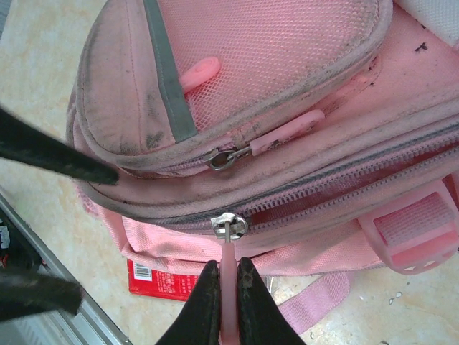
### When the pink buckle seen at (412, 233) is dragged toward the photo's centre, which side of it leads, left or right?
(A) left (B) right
(A) left

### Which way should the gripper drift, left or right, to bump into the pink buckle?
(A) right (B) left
(A) right

